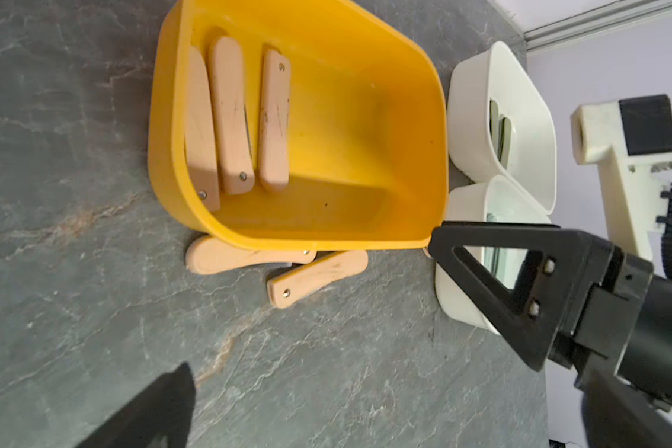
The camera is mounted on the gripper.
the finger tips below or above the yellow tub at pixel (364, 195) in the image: below
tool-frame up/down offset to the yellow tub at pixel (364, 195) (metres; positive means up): -0.10
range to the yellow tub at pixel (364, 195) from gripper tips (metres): 0.28
